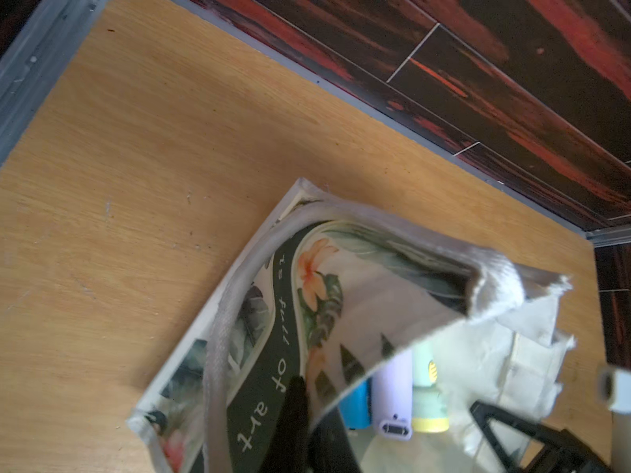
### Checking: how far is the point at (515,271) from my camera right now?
0.086 m

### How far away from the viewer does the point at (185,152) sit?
0.334 m

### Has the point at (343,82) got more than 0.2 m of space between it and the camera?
yes

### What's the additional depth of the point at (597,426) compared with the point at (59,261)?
0.344 m

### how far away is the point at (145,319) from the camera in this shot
0.277 m

